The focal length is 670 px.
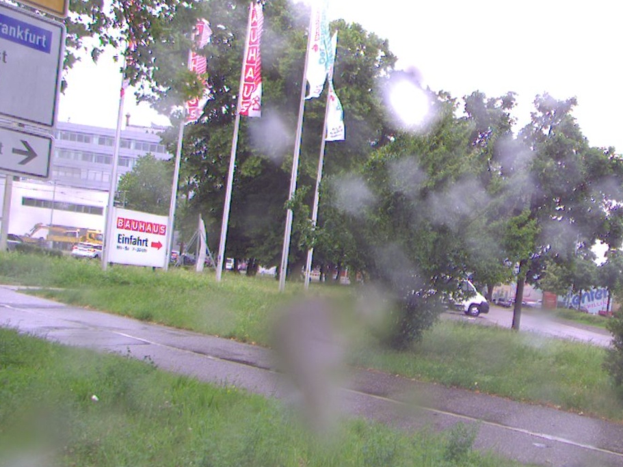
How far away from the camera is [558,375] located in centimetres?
1114

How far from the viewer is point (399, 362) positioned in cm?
1133

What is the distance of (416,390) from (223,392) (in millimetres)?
3177

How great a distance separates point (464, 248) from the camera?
12.5 meters

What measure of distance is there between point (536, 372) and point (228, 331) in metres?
6.22

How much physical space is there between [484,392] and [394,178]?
16.5 ft

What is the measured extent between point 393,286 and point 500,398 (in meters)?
3.83

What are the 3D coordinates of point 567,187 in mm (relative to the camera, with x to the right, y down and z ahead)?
(7237, -1332, 18448)

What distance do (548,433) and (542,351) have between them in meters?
6.33

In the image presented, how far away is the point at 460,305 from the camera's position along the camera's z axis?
14195mm

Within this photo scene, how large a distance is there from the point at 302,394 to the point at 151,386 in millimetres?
2434

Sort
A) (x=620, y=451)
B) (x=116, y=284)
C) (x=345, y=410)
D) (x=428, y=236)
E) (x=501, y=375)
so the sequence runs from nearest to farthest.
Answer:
1. (x=620, y=451)
2. (x=345, y=410)
3. (x=501, y=375)
4. (x=428, y=236)
5. (x=116, y=284)

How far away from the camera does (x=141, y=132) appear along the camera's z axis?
28.2 feet

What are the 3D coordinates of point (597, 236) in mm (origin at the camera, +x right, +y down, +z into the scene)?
(8889, 30, 20005)

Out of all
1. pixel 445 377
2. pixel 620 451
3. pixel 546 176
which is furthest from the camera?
pixel 546 176

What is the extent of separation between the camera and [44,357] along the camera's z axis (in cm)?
799

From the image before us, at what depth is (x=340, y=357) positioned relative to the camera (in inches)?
458

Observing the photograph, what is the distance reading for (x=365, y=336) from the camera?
15581 millimetres

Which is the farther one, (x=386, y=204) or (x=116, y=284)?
(x=116, y=284)

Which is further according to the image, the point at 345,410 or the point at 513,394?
the point at 513,394

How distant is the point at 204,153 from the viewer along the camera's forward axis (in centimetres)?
5457

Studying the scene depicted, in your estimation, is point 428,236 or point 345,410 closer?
point 345,410

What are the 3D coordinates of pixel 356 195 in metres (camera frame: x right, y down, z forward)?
(0.81, -0.63, 11.84)
